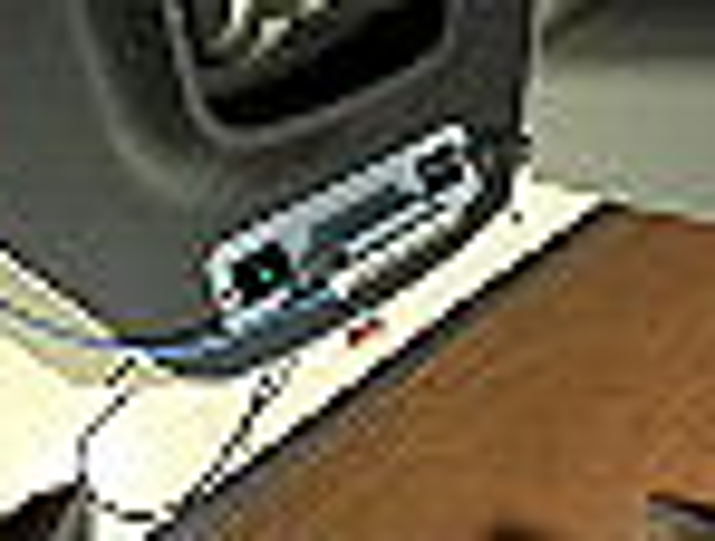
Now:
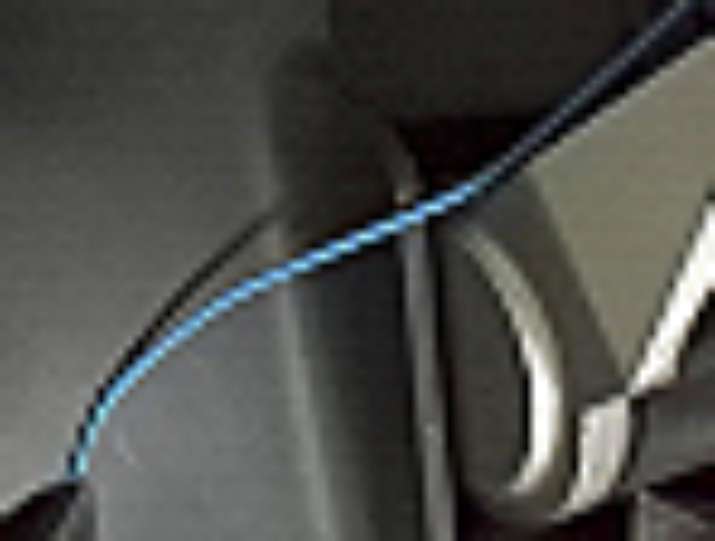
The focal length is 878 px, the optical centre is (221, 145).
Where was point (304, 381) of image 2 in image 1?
[68, 0]
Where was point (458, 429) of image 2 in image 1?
[193, 8]
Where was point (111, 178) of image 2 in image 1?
out of view
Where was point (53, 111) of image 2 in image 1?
out of view
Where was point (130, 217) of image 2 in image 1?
out of view
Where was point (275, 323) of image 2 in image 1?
out of view
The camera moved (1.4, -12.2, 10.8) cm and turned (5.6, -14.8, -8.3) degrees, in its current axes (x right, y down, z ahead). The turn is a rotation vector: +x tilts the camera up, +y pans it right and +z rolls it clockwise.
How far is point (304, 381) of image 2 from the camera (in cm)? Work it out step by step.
Match in image 1: (68, 0)
Lens distortion: small
Corrected for the turn = (68, 0) rotated by (-5.6, 14.8, 8.3) degrees = (312, 84)
Shift in y = 84 - 381 = -297 px
Pixels from centre = 84 - 145 = -61 px
Depth = (focal length * move down - pixels from centre * move ahead) / shift = (878 * (-12.2) - (-61) * 10.8) / (-297) = (-10711.6 - (-658.8)) / (-297) = -10052.8 / (-297) = 33.8 cm
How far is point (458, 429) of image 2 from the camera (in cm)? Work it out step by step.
Match in image 1: (193, 8)
Lens distortion: small
Corrected for the turn = (193, 8) rotated by (-5.6, 14.8, 8.3) degrees = (436, 106)
Shift in y = 106 - 429 = -323 px
Pixels from centre = 106 - 145 = -39 px
Depth = (focal length * move down - pixels from centre * move ahead) / shift = (878 * (-12.2) - (-39) * 10.8) / (-323) = (-10711.6 - (-421.2)) / (-323) = -10290.4 / (-323) = 31.9 cm
